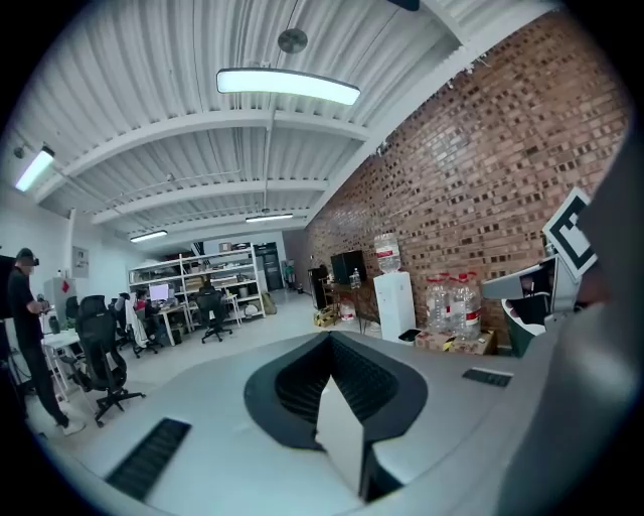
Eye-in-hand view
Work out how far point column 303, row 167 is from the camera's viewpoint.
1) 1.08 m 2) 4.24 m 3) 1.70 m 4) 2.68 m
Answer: 4
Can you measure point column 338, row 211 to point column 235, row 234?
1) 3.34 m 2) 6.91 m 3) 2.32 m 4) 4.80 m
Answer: 1
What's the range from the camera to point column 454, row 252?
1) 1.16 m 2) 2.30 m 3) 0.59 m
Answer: 1
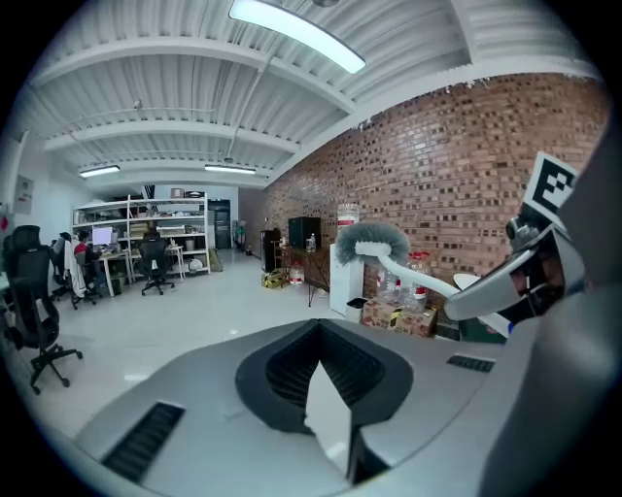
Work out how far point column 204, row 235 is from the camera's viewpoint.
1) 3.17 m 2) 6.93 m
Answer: 1
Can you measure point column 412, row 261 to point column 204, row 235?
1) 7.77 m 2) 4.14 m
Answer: 2
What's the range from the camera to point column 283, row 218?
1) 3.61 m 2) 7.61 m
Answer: 1
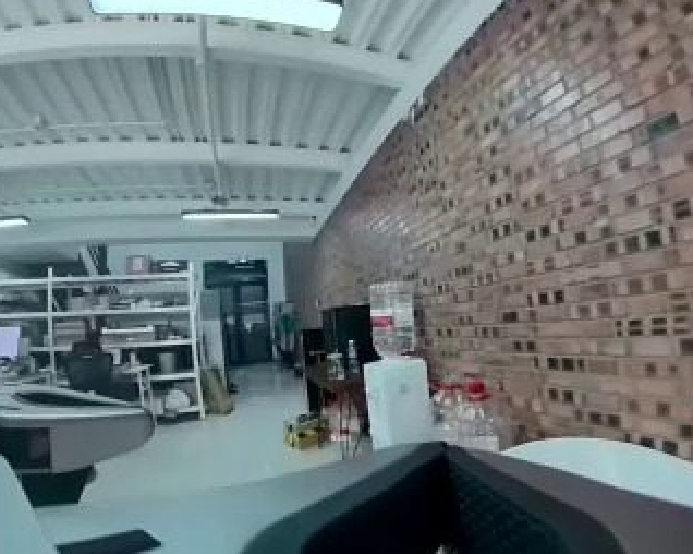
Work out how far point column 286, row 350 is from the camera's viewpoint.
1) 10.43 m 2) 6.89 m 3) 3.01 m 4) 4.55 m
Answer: 2
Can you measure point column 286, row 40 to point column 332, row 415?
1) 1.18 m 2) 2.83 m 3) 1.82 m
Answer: 2
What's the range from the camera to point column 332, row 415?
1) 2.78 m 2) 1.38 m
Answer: 1
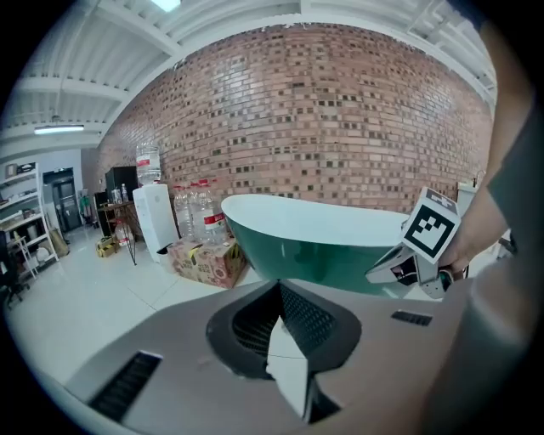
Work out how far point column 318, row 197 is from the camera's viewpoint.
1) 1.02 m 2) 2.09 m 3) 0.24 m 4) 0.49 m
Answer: 1
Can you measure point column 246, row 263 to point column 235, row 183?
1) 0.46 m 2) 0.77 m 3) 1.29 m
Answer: 2
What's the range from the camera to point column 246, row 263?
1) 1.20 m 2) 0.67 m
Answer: 1
